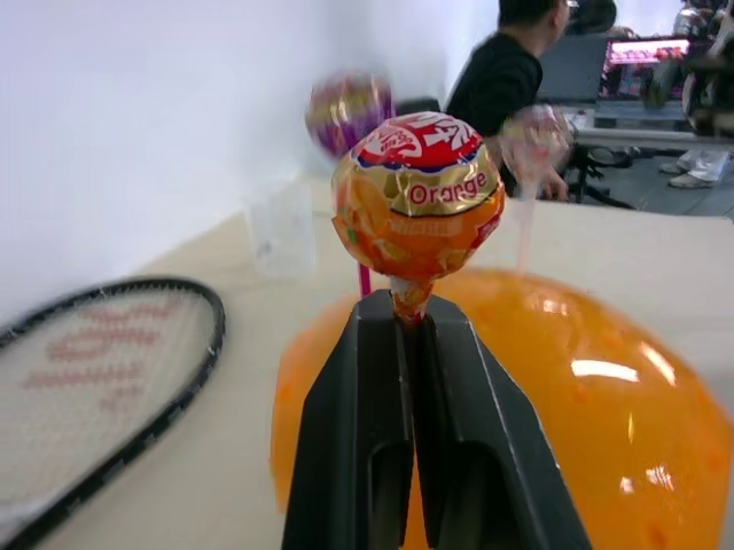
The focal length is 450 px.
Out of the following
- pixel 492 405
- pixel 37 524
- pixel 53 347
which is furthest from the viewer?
pixel 53 347

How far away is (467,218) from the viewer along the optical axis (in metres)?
0.07

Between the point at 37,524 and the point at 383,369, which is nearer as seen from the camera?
the point at 383,369

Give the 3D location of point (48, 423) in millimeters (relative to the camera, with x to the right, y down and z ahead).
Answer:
(-262, 123, 373)

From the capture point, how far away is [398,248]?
0.07 meters

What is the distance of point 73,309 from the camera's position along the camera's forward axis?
0.52 m

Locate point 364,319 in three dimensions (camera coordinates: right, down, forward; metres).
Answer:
(0.000, 0.008, 0.081)

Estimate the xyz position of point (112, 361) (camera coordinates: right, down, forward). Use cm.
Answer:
(-24.8, 8.5, 44.5)

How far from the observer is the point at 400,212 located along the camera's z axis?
7.1cm

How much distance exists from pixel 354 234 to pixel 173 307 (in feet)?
1.64

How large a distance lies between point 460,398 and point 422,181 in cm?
3.4

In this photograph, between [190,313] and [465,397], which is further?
[190,313]

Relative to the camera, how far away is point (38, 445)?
35.0cm

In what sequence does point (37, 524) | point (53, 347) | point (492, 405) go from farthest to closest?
1. point (53, 347)
2. point (37, 524)
3. point (492, 405)

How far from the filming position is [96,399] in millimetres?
397

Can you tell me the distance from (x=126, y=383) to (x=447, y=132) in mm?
428

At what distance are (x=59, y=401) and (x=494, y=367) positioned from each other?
447 mm

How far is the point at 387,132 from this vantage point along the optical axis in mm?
80

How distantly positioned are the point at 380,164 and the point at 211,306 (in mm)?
479

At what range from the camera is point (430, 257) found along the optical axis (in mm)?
74

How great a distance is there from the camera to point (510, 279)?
0.17 metres
